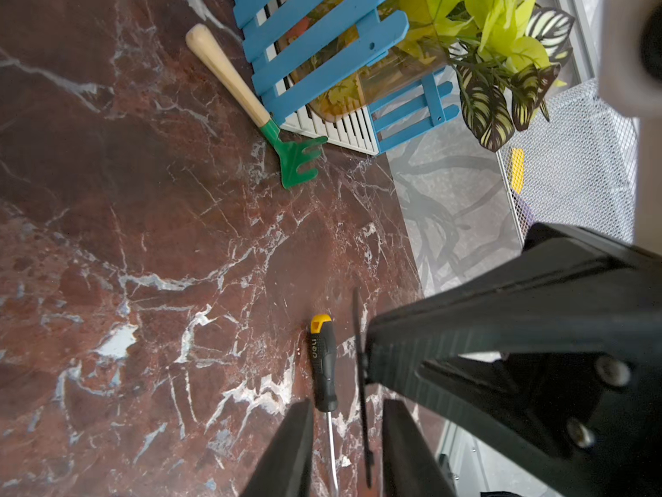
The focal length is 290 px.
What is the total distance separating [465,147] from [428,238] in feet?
0.68

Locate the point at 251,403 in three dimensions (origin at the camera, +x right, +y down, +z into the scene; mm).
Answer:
(-63, 116, 235)

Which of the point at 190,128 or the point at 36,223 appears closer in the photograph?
the point at 36,223

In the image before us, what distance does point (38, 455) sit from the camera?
14.1cm

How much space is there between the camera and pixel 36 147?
0.17m

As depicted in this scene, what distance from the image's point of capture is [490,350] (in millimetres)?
77

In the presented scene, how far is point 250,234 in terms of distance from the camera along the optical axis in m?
0.28

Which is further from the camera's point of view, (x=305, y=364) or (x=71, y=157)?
(x=305, y=364)

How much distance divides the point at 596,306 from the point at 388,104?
22.18 inches

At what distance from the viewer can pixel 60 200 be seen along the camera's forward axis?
171 mm

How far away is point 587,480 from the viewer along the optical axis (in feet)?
0.26

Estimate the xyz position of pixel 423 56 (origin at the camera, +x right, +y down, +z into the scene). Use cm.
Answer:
(10.5, -20.2, 32.4)

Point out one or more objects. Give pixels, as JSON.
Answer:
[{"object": "thin black plate", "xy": [356, 320]}]

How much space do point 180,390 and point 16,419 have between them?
0.07 m

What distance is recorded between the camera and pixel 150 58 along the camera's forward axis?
23.7 cm

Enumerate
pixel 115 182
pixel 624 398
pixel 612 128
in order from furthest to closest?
pixel 612 128
pixel 115 182
pixel 624 398

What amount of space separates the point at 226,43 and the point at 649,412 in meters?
0.39

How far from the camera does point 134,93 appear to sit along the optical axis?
0.22 metres
